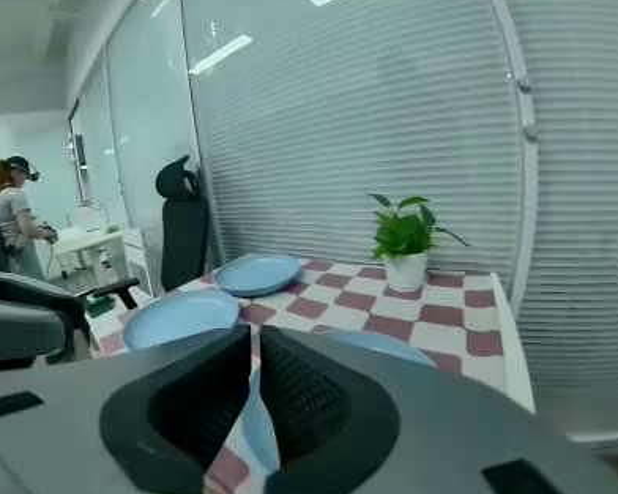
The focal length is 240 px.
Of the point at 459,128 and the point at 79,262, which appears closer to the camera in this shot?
the point at 459,128

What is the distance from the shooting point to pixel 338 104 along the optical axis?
624mm

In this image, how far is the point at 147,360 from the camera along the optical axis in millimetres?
62

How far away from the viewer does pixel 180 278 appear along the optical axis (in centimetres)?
93.3

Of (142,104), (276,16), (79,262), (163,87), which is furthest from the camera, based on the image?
(79,262)

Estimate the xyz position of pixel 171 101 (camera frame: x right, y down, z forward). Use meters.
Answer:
(-0.660, -0.712, 0.898)

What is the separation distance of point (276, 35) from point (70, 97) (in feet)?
10.852

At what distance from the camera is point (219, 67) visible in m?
0.732

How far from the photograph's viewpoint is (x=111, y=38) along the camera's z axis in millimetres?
988

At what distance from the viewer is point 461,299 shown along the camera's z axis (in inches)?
19.20

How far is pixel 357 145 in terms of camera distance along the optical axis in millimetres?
647

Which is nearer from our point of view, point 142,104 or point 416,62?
point 416,62

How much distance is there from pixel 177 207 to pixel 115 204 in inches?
49.06

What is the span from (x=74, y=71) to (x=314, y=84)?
125.02 inches

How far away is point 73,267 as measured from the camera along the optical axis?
1842mm

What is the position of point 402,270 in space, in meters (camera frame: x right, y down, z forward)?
(0.205, 0.054, 0.529)

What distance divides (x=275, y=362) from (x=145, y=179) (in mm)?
1565

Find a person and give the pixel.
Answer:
(13, 220)
